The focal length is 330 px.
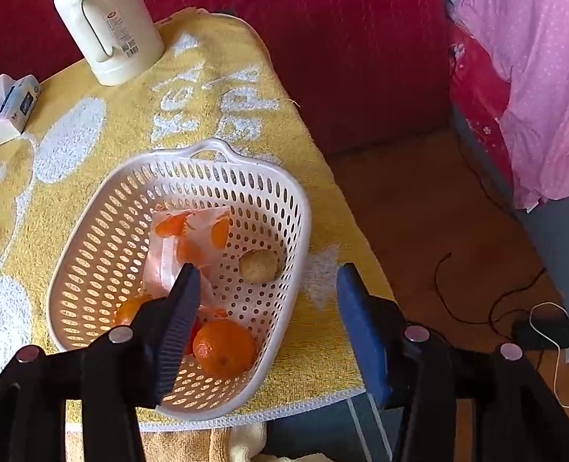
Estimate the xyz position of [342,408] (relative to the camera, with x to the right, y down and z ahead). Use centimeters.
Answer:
(4.1, 12.5, 20.5)

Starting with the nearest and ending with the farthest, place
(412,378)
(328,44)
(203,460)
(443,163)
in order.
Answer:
(412,378)
(203,460)
(328,44)
(443,163)

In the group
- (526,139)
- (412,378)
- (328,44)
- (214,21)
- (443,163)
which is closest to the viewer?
(412,378)

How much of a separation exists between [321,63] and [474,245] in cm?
74.7

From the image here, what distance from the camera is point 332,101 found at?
100.6cm

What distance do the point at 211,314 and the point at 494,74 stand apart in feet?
3.471

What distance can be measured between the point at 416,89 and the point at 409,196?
380 mm

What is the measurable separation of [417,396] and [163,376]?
0.062 meters

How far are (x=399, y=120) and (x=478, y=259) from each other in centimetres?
55.8

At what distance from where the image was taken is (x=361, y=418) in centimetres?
20.0

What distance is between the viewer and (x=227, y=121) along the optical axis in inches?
13.08

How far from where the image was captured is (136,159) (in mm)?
232

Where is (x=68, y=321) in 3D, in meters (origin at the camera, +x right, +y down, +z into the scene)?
(-0.150, 0.069, 0.191)

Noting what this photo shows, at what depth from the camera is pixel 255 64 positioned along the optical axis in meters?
0.392

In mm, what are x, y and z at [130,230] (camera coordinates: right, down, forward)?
(-125, 2, 250)

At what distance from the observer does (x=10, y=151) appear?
0.399 meters

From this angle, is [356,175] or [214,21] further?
[356,175]

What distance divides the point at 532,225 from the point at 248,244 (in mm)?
1009

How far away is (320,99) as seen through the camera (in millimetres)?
995

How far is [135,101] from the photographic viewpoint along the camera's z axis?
0.380 m

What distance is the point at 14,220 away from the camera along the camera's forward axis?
0.326 m

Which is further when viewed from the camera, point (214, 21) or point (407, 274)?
point (407, 274)

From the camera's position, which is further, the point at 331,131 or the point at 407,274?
the point at 331,131
